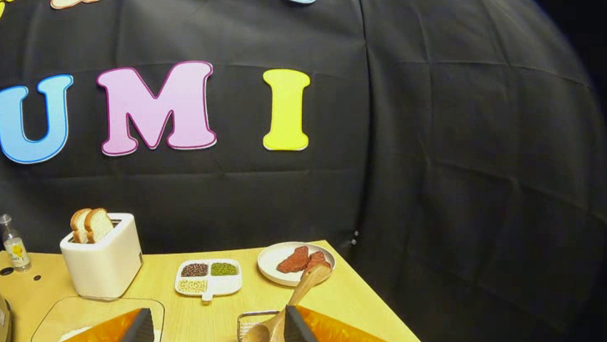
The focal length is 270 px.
camera range to point (239, 329) (millimetres) = 319
depth reading for point (43, 103) (millimetres) = 485
point (52, 276) range from camera (millimetres) = 406
viewer distance to point (348, 106) (millimetres) = 973
foreground pick, point (319, 136) vs point (151, 288) = point (151, 288)
depth reading for point (390, 39) (millimetres) = 907
point (348, 106) / point (43, 103) distance (millimetres) = 1034
